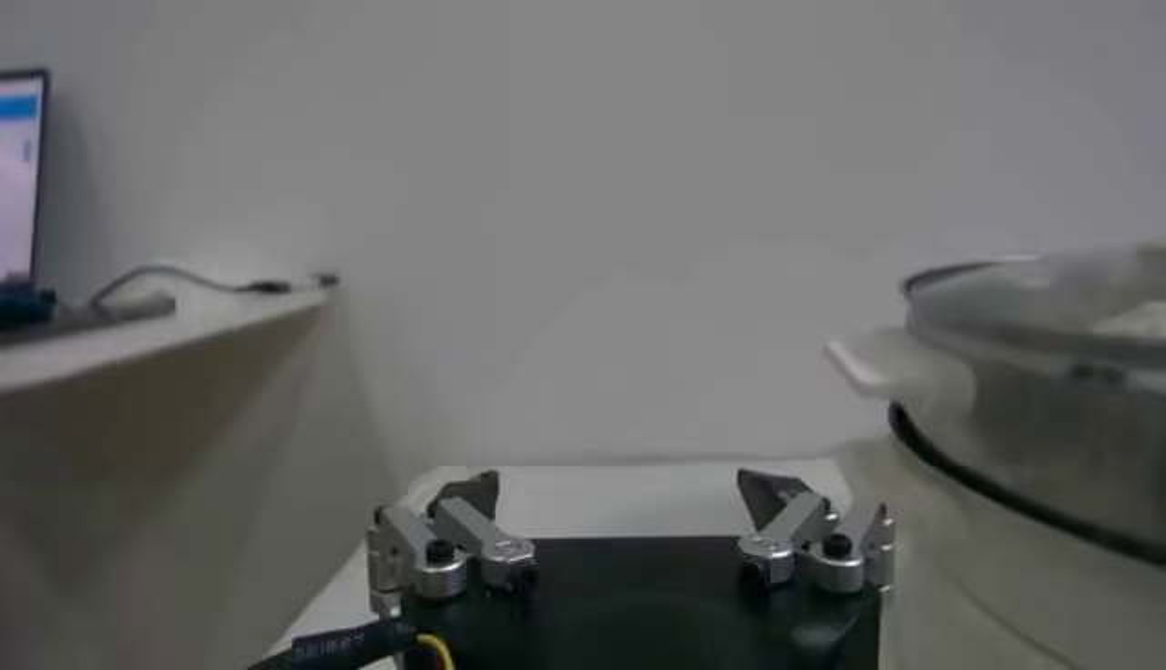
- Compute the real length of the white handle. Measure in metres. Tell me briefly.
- 0.073 m or so.
